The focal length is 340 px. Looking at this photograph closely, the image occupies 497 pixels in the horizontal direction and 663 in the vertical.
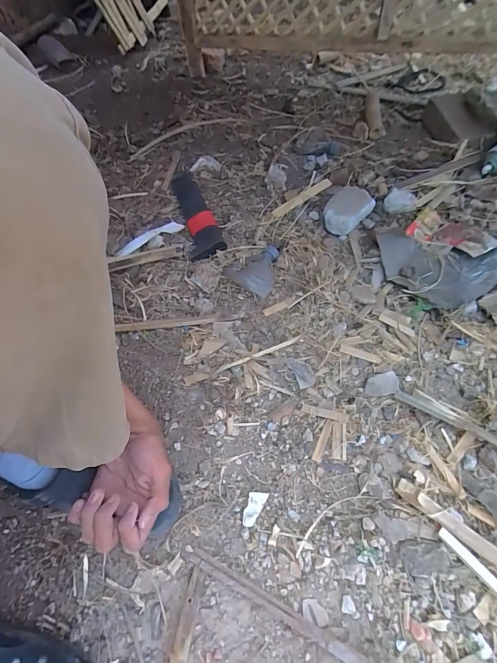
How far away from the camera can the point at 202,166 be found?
88.8 cm

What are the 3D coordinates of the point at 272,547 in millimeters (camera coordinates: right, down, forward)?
(31, 283, 444)

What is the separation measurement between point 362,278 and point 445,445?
1.130 ft

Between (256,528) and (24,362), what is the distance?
38.8 centimetres

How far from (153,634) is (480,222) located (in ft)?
3.046

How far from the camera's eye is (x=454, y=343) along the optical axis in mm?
592

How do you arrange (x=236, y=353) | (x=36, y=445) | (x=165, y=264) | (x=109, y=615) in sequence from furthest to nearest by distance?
1. (x=165, y=264)
2. (x=236, y=353)
3. (x=109, y=615)
4. (x=36, y=445)

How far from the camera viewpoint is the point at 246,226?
77.0 cm

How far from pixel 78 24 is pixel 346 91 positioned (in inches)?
43.30

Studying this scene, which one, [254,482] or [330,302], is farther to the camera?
[330,302]

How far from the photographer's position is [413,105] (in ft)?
3.313

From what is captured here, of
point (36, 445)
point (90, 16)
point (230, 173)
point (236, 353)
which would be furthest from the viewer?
point (90, 16)

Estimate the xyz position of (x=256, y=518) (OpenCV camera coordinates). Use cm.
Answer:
(1.1, 25.8, 46.8)

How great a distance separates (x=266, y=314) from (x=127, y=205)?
1.463 feet

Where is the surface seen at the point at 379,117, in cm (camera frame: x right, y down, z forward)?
(37.1, -60.7, 96.3)

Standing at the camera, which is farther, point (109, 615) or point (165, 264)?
point (165, 264)

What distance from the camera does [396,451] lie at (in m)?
0.499

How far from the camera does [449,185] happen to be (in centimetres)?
80.4

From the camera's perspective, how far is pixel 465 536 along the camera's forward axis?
425 mm

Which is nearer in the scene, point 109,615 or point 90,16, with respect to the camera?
point 109,615

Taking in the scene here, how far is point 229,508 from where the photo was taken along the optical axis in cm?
47.5

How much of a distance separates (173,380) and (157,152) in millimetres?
672

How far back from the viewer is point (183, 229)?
757 millimetres
